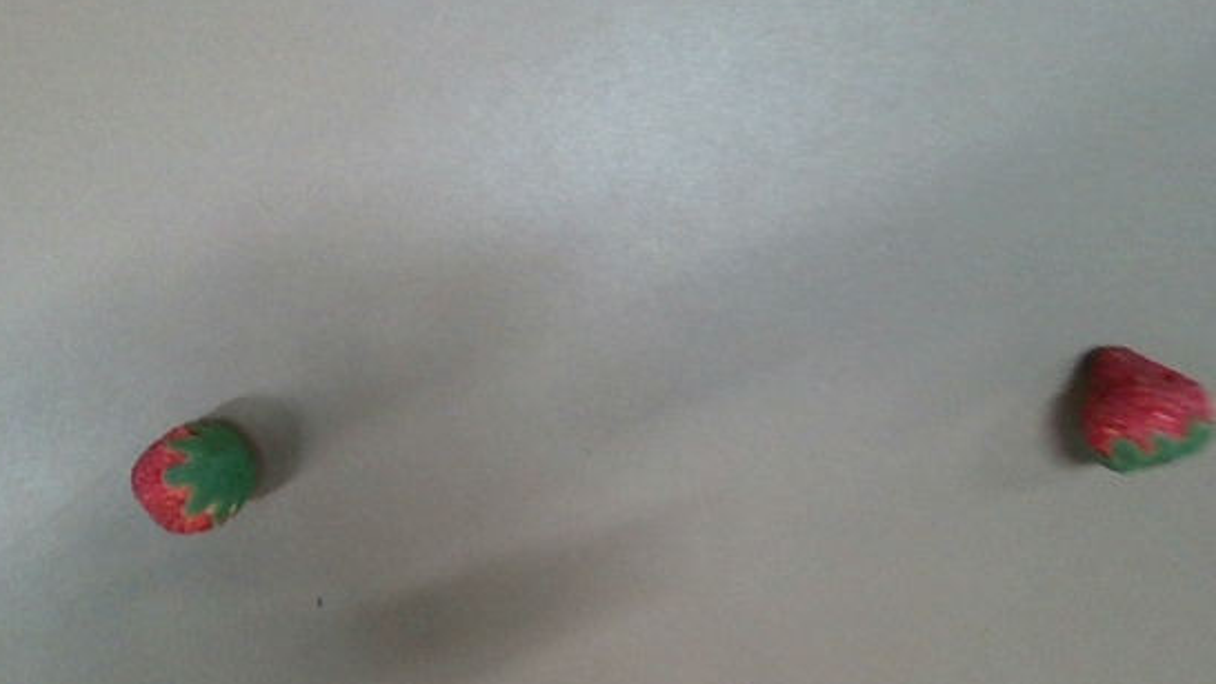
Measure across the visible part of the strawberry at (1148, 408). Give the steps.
True size: about 3.1 cm
Edge pixels: (1148, 358), (1148, 465)
Size in pixels = 465 - 358 = 107 px
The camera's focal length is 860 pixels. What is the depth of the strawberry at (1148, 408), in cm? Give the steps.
Depth = focal length * true size / size in pixels = 860 * 3.1 / 107 = 24.9 cm
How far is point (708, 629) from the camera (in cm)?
27.7
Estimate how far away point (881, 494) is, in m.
0.269
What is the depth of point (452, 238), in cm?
25.2
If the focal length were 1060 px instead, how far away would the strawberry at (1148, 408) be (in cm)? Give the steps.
Depth = focal length * true size / size in pixels = 1060 * 3.1 / 107 = 30.7 cm
